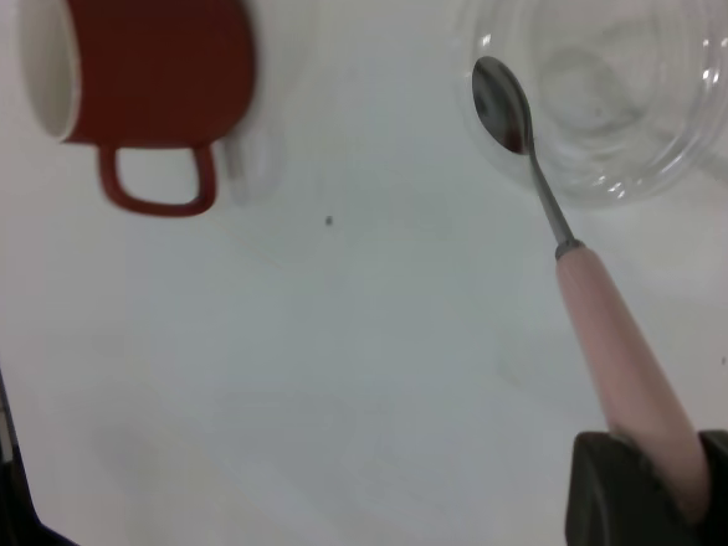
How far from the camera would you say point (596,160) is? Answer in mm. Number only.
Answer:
236
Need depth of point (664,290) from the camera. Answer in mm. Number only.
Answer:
229
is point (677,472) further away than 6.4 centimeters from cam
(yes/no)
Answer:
yes
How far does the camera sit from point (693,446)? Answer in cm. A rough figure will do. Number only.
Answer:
12
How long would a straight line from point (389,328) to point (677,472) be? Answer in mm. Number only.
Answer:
218
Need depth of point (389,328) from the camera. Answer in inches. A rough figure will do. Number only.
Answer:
13
